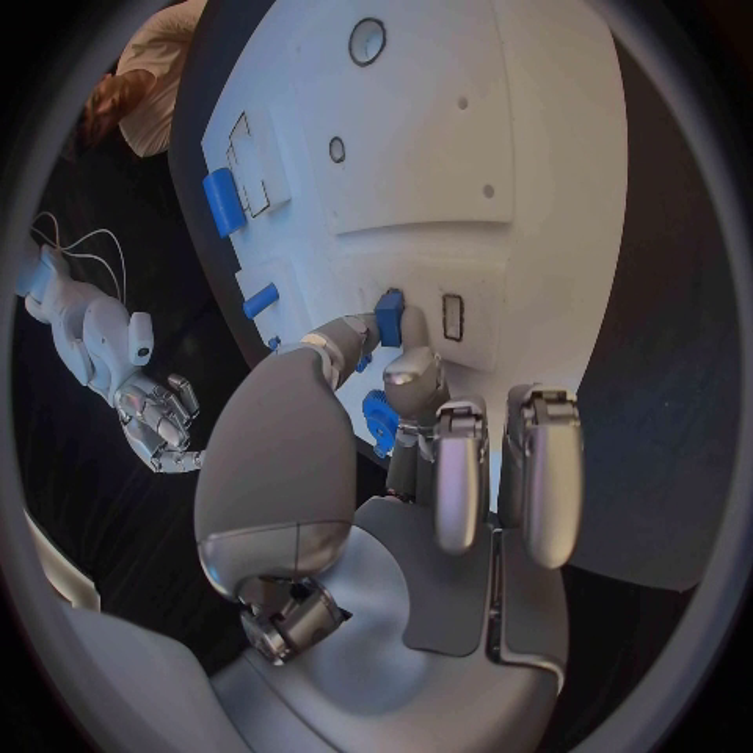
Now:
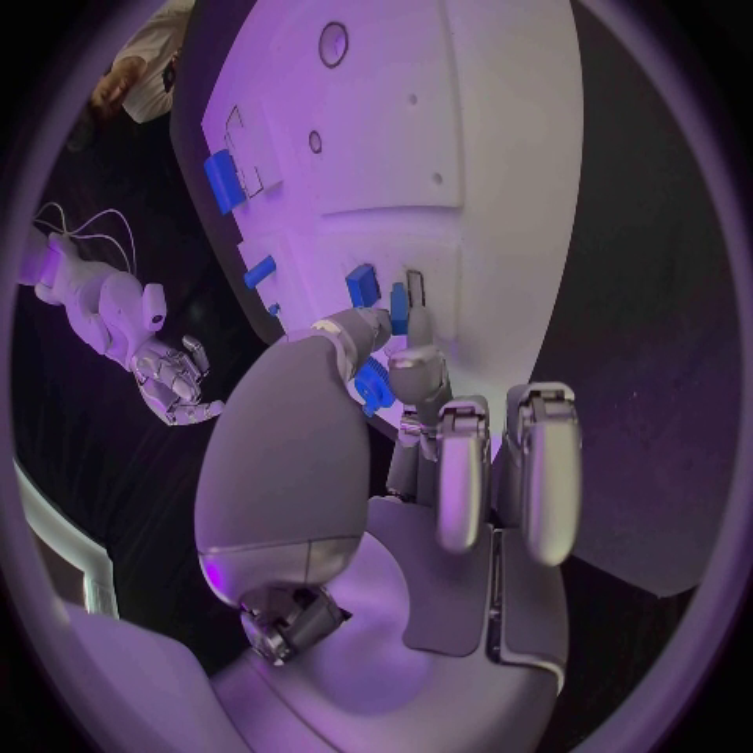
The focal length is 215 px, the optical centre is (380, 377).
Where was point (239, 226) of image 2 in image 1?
[237, 254]
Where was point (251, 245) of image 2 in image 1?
[250, 273]
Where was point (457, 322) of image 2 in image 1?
[497, 351]
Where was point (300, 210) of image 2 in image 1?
[311, 231]
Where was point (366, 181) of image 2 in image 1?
[400, 192]
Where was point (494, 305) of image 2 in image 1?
[540, 330]
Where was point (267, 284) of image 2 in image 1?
[267, 315]
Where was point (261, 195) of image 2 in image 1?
[265, 215]
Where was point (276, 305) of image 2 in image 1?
[276, 338]
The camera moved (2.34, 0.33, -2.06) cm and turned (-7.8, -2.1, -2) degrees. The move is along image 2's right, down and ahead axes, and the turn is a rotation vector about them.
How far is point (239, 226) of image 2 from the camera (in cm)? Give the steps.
Match in image 1: (237, 254)
Lens distortion: too large to triangulate
Depth ≈ 23.1 cm
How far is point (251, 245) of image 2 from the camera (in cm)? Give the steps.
Match in image 1: (250, 273)
Lens distortion: too large to triangulate
Depth ≈ 22.5 cm
